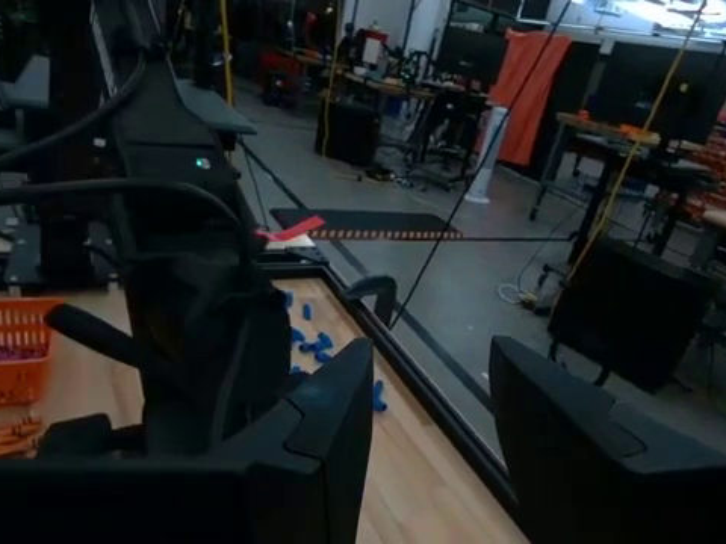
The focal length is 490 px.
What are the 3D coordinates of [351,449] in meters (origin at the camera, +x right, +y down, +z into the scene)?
(-0.002, 0.028, 0.077)

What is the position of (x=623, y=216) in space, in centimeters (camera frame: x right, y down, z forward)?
(238.1, -50.3, 438.6)

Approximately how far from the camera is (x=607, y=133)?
112.42 inches

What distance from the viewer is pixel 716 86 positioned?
2227 mm

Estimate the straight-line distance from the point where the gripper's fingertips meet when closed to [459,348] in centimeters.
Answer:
223.8

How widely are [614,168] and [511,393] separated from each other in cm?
320.8

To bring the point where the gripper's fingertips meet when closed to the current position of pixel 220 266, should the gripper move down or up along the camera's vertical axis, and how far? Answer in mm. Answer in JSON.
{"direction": "up", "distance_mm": 22}

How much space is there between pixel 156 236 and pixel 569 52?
18.041 ft

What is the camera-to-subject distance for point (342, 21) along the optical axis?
5.327 meters

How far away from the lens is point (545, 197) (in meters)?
5.079

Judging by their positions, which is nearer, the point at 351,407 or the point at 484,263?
the point at 351,407

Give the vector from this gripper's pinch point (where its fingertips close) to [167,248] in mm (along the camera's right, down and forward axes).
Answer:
(-125, -32, 174)

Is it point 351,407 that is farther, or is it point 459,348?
point 459,348

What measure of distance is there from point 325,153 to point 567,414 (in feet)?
16.777

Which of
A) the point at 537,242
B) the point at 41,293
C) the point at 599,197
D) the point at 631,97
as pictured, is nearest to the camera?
the point at 41,293

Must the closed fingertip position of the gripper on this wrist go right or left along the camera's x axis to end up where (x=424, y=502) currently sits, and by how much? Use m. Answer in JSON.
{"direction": "right", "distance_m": 0.042}

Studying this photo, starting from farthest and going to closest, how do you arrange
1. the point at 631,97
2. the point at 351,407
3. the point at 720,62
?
1. the point at 631,97
2. the point at 720,62
3. the point at 351,407

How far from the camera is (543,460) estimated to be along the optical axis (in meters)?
0.076

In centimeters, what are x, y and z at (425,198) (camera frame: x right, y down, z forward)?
(56.5, -65.4, 439.3)

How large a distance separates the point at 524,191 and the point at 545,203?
48.6cm

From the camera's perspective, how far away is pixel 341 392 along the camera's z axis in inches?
3.07

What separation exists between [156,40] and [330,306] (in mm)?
463

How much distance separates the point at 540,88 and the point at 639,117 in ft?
8.752

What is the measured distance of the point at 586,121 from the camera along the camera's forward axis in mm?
3056

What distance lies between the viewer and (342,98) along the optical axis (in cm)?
501.1

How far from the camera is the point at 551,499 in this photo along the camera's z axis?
0.074 meters
